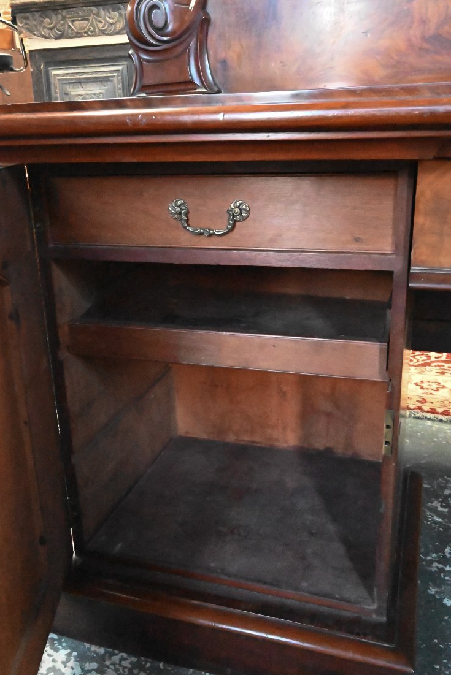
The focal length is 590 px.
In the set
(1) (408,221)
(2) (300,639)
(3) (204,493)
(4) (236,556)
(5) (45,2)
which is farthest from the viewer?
(5) (45,2)

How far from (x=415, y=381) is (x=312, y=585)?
3.85 feet

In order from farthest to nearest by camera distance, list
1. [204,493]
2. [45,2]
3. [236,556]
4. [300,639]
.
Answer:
[45,2] → [204,493] → [236,556] → [300,639]

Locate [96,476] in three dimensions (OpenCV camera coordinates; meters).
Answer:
(-0.28, 0.30, 1.25)

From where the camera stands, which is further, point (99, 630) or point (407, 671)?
point (99, 630)

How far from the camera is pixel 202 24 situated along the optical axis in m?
1.01

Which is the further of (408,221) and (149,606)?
(149,606)

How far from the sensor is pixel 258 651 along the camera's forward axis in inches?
42.1

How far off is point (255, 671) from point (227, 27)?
1161 mm

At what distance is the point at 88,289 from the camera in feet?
3.77

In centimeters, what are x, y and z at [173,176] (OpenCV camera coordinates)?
(-8, -25, 92)

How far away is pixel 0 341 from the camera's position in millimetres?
868

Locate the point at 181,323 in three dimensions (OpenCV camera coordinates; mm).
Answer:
(-79, -25, 1041)

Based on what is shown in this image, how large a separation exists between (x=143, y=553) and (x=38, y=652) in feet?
1.03

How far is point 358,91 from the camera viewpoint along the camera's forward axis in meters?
0.72

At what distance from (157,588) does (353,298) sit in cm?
69

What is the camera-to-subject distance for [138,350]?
1041 millimetres

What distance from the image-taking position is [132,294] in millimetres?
1223

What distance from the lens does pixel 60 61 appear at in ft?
7.88

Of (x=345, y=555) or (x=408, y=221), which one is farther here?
(x=345, y=555)

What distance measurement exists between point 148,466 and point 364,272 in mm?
752

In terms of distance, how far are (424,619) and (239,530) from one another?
0.42 meters

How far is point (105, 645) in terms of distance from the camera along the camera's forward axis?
1193 millimetres
